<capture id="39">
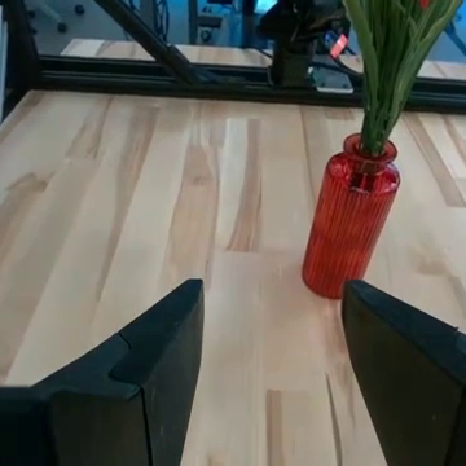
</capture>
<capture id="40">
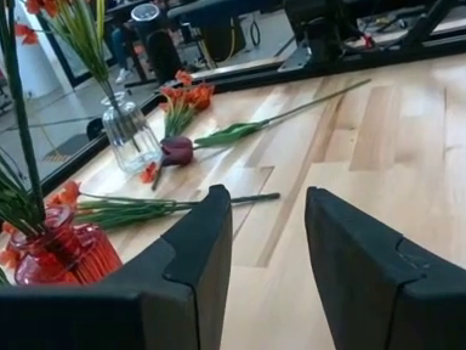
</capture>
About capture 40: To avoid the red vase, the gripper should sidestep right.
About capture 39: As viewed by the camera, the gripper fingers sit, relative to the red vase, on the left.
